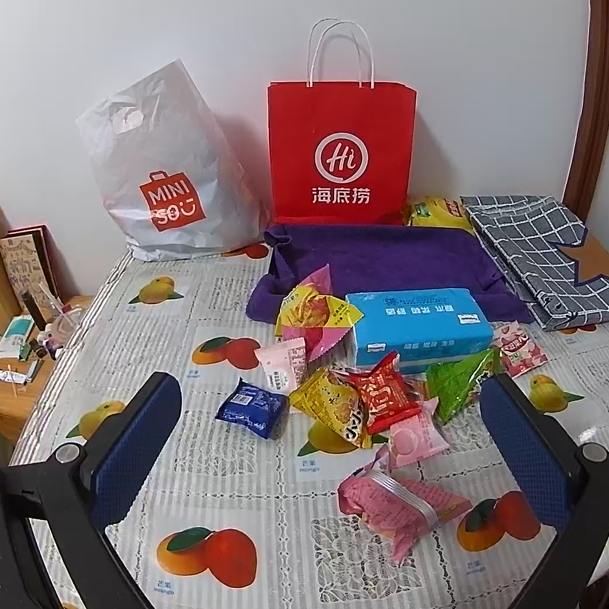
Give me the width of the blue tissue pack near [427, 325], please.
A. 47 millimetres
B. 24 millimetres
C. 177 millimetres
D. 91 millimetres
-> D.
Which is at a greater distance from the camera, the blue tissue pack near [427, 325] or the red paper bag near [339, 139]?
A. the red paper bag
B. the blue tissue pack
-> A.
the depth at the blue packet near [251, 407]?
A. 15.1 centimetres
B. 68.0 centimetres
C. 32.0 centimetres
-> C.
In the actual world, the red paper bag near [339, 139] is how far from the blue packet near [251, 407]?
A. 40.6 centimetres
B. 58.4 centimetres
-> A.
